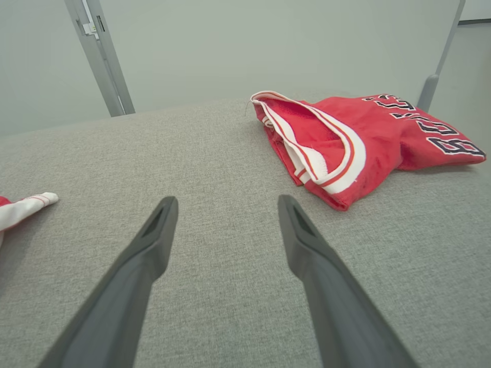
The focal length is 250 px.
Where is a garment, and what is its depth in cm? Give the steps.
Location: (342, 139)
Edge pixels: (274, 149), (485, 156)
Apparent size = sqrt((485 - 274)**2 + (156 - 149)**2) = 211 px
Real size ~ 21.1 cm
Depth = focal length * real size / apparent size = 250 * 21.1 / 211 = 25.0 cm
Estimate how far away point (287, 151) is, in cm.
26.5
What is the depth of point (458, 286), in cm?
16.4
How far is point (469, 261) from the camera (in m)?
0.175
